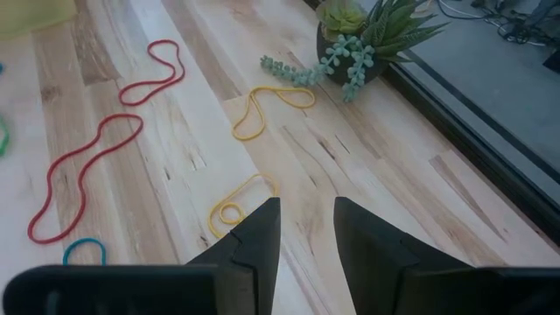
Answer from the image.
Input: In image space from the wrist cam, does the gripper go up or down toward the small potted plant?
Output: up
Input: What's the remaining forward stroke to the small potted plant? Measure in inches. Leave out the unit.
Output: 9.5
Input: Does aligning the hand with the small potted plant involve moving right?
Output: yes
